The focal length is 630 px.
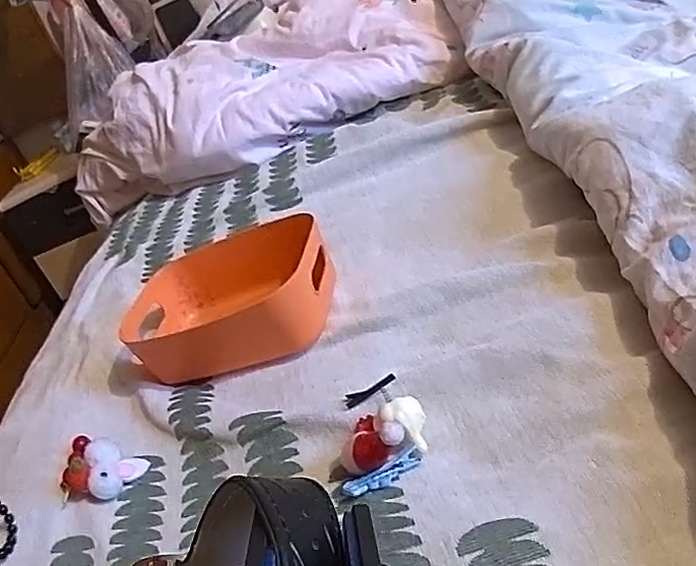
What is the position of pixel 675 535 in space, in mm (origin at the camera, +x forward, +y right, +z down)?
(290, 181, 130)

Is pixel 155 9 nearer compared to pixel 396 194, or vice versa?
pixel 396 194

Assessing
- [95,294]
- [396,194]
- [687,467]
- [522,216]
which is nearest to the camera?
[687,467]

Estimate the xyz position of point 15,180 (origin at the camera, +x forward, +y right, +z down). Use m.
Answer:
(1.754, -1.018, -0.348)

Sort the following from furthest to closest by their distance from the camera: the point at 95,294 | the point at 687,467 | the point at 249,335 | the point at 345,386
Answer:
the point at 95,294 > the point at 249,335 > the point at 345,386 > the point at 687,467

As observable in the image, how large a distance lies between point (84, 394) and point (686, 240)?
1.858ft

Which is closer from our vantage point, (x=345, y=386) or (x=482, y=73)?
(x=345, y=386)

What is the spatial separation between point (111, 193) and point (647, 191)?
90.9 cm

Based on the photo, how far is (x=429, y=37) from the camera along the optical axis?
96.6cm

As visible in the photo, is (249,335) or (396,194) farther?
(396,194)

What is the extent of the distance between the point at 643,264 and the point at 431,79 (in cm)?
61.8

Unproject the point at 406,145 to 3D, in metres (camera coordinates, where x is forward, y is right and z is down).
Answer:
(0.799, 0.076, -0.177)

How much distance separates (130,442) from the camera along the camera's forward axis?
52.5 centimetres

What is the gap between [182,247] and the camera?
0.809 meters

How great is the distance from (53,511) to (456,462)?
1.124 feet

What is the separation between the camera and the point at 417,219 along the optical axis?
66.1 cm

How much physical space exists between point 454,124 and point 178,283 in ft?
1.318

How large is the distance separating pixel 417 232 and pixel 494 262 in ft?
0.393

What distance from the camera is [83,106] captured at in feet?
4.316

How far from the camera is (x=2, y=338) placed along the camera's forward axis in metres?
1.547

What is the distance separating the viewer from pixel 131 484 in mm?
485

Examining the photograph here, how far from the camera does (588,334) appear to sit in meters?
0.426

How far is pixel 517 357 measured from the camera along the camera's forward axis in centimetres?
42.9
